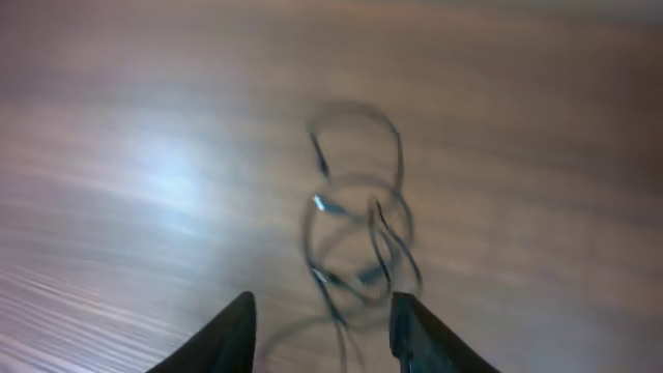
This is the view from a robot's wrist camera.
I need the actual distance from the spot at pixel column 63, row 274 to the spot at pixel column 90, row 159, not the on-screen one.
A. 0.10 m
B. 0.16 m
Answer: B
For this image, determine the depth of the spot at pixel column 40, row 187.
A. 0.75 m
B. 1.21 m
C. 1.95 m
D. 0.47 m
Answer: D
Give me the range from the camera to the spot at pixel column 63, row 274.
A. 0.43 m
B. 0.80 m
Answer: A
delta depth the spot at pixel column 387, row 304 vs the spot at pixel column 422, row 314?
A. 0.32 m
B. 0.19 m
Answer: A
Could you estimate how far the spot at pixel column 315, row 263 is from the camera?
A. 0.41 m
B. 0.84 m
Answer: A
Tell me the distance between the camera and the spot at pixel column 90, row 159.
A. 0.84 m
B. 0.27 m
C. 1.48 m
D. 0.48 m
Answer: D
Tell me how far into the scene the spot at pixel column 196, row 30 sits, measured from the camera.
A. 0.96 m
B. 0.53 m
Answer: B
